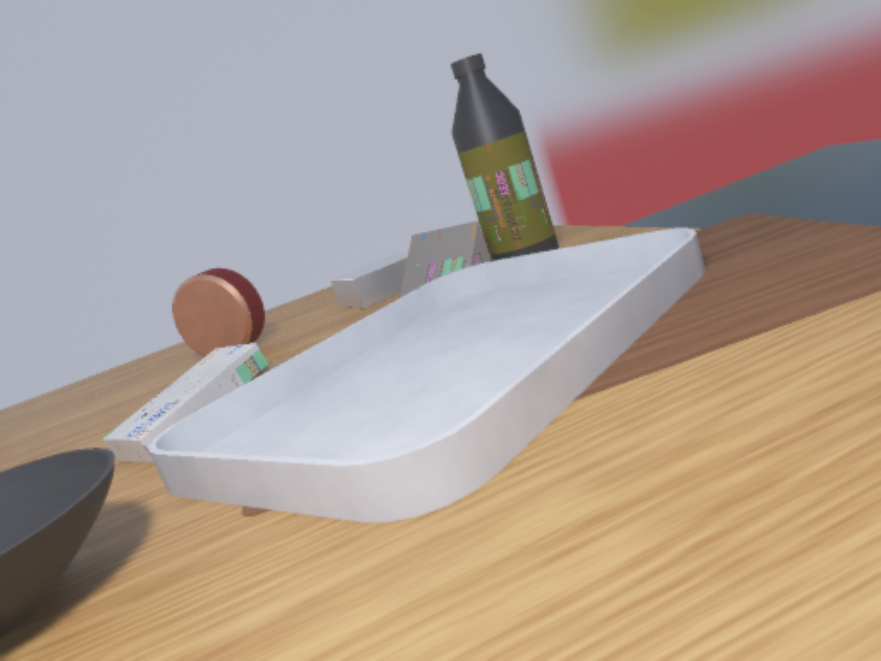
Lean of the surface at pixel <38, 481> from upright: 39 deg
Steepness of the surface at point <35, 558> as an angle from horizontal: 50 deg
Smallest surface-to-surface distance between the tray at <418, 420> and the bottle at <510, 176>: 8.2 centimetres
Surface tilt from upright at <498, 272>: 1 deg
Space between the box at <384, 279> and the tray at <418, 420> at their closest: 13.9 centimetres
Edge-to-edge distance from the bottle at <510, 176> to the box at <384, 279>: 7.3 centimetres
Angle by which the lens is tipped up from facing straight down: 76 deg
